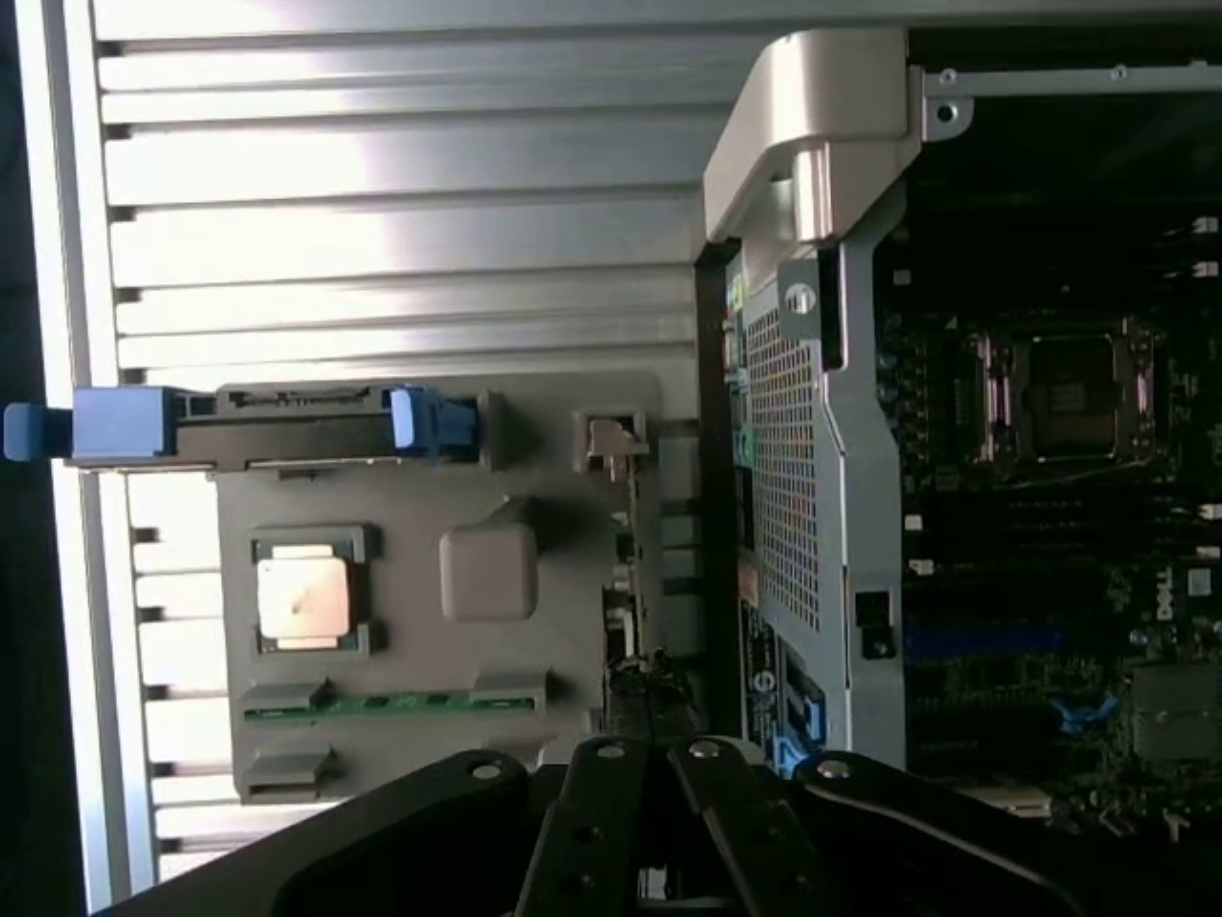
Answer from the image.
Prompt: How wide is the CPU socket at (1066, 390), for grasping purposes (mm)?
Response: 86 mm

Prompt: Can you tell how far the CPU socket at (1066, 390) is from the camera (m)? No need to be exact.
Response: 0.36 m

